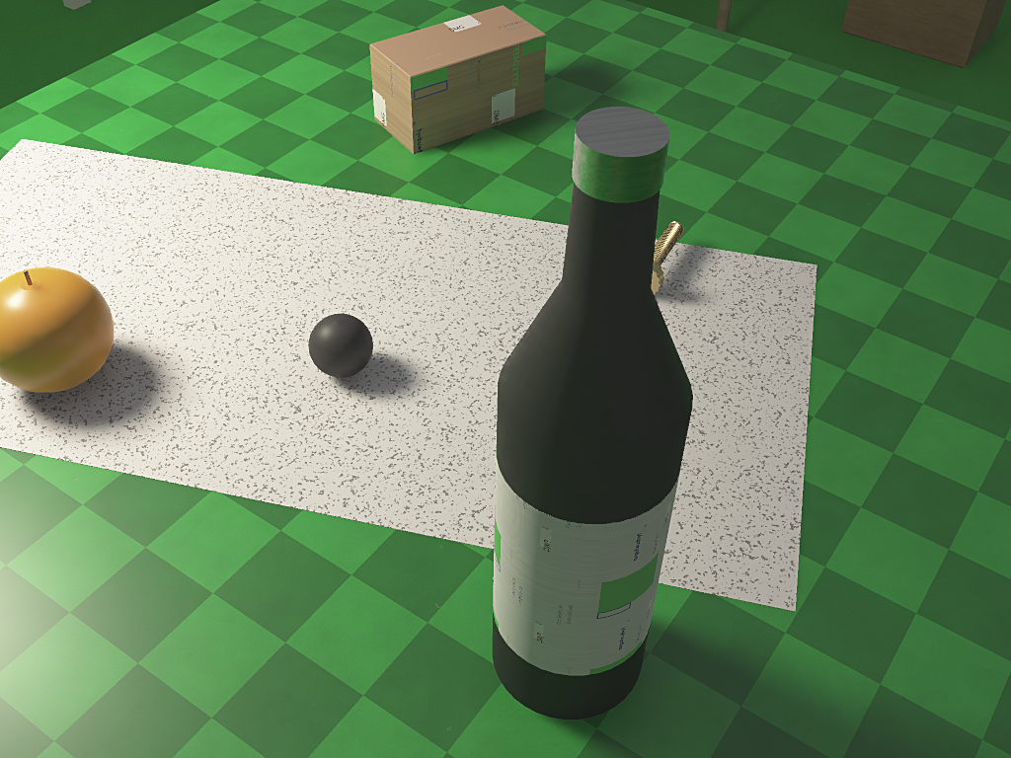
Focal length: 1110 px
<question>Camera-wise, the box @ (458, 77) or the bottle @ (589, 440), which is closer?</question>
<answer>The bottle</answer>
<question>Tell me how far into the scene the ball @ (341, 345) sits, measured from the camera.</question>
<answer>671 mm</answer>
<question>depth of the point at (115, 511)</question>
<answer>619 mm</answer>
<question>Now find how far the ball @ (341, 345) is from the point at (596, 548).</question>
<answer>282 mm</answer>
